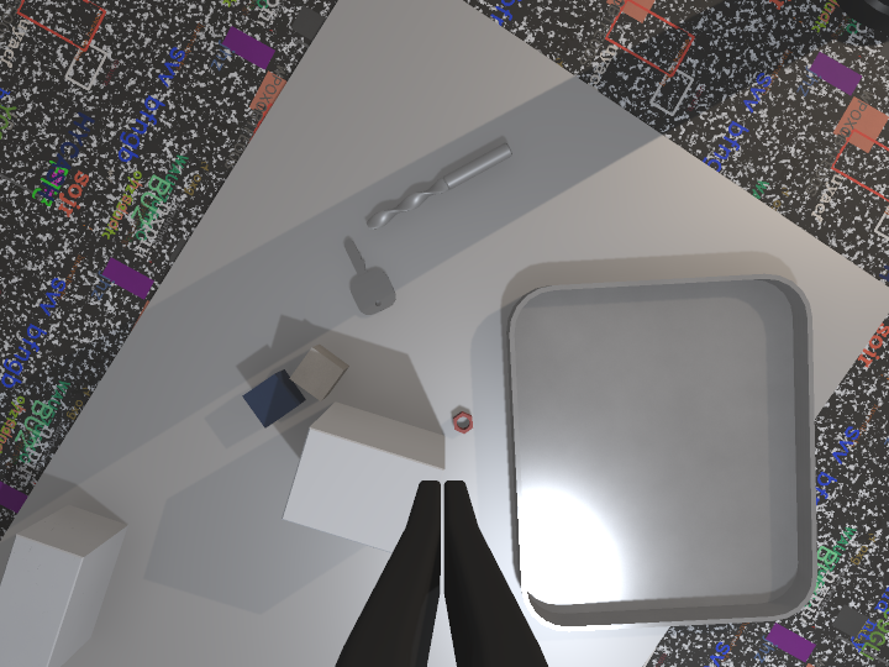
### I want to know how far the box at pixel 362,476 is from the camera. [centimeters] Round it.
Approximately 36 cm.

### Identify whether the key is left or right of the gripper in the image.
Left, as far as I can tell.

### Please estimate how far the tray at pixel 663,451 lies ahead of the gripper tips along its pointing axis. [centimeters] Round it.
Roughly 28 cm ahead of the tips.

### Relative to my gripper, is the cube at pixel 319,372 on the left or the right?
Left.

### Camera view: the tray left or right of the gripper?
Easy: right.

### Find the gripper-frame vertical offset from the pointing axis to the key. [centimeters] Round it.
The key is 2 cm up.

